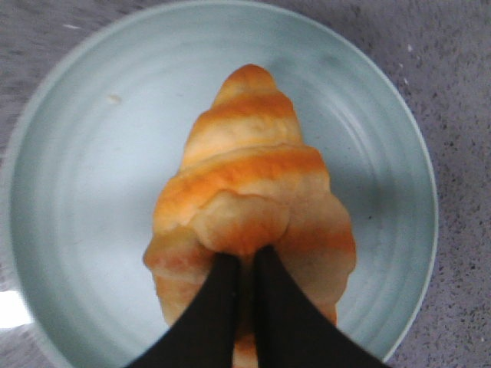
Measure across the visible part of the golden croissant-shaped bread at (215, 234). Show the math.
Actual size ≈ 6.7 cm
Edges: (151, 271), (327, 172)
Size in pixels = √((327 − 151)² + (271 − 172)²) = 202 px
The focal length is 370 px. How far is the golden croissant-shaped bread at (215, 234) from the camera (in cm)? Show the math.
Depth = focal length × actual size / size in pixels = 370 × 6.7 / 202 = 12.3 cm
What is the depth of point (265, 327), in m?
0.082
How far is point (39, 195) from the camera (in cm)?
17.6
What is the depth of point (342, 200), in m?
0.207
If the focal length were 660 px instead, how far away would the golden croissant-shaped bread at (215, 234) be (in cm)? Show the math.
Depth = focal length × actual size / size in pixels = 660 × 6.7 / 202 = 21.9 cm
